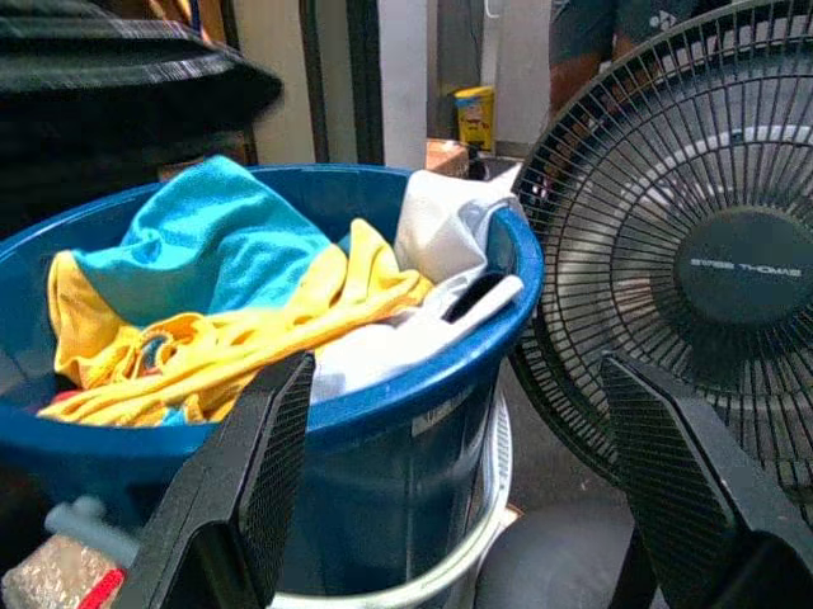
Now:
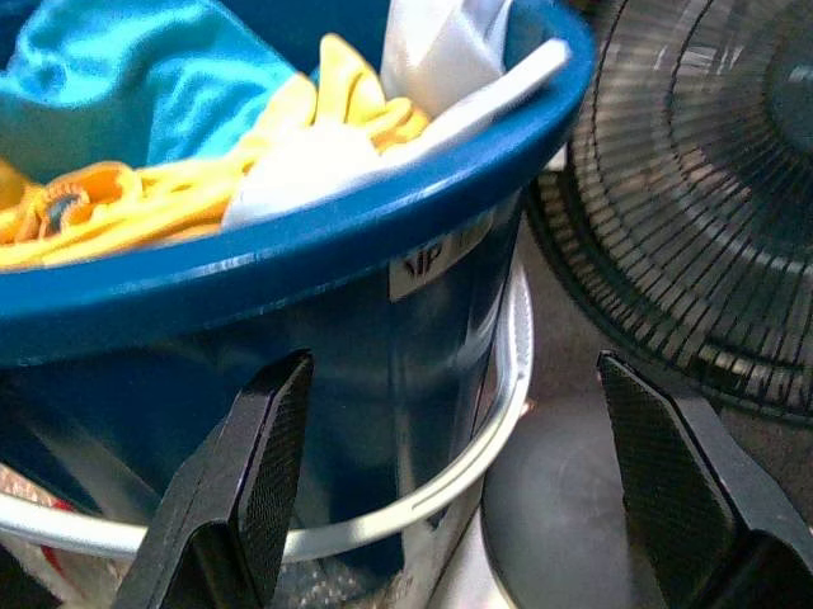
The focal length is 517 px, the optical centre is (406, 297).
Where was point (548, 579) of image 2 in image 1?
out of view
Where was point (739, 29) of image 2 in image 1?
[658, 226]
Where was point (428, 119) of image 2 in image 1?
[431, 284]
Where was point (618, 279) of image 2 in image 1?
[582, 402]
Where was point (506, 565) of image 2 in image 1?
out of view
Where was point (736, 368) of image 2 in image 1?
hidden
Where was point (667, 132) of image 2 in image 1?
[614, 293]
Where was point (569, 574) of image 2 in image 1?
out of view
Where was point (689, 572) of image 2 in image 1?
on the gripper
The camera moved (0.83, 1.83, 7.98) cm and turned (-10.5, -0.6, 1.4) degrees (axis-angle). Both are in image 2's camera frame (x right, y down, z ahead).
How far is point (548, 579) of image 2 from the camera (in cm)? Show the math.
Same point in image 1: out of view, so can't triangulate
Estimated depth ≈ 49.5 cm
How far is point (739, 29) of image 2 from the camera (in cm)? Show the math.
Same point in image 1: (658, 226)
Lens distortion: small
Without the rotation = (658, 226) rotated by (10.5, 0.6, -1.4) degrees = (673, 118)
Shift in y = 118 − 29 = 89 px
Pixels from centre = 118 − 297 = -179 px
Depth = (focal length × move down − pixels from centre × move ahead) / shift = (517 × 1.83 − (-179) × 7.98) / 89 = (946.11 − (-1428.42)) / 89 = 2374.53 / 89 = 26.7 cm
